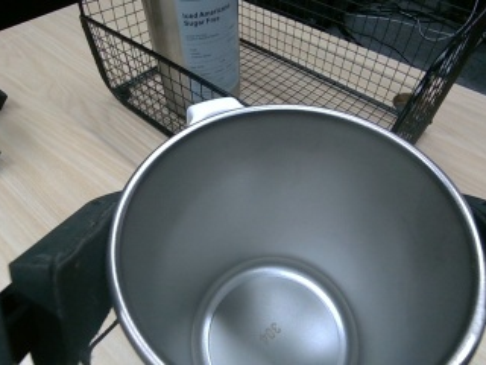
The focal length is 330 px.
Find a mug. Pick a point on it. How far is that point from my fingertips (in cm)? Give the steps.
Where the fingertips would meet: at (282, 201), depth ≈ 11.2 cm
Mug: at (299, 251), depth ≈ 11.0 cm
Ahead = object depth − fingertip depth = 11.0 − 11.2 = -0.2 cm
Right of the fingertips ≈ 0.6 cm
Down from the fingertips ≈ 1.6 cm
Distance = √(ahead² + right² + down²) = √((-0.2)² + 0.6² + 1.6²) = 1.7 cm
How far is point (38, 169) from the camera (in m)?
0.33
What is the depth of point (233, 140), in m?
0.09
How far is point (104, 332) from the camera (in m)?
0.24
